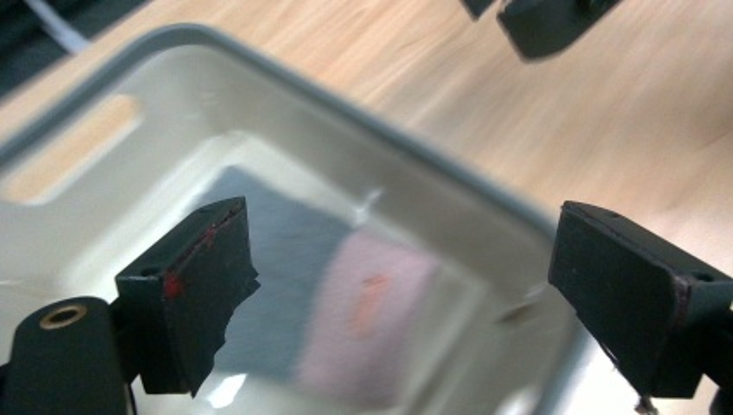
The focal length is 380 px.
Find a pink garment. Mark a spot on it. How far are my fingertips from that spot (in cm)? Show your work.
Where the fingertips would meet: pixel (398, 232), depth ≈ 11.4 cm
Pink garment: pixel (351, 367), depth ≈ 20.5 cm
Forward = object depth - fingertip depth = 20.5 - 11.4 = 9.1 cm
Right of the fingertips ≈ -1.8 cm
Down from the fingertips ≈ 8.0 cm
Distance = √(forward² + right² + down²) = √(9.1² + (-1.8)² + 8.0²) = 12.2 cm
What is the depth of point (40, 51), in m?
1.29
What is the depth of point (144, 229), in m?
0.26
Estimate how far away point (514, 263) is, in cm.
18.0
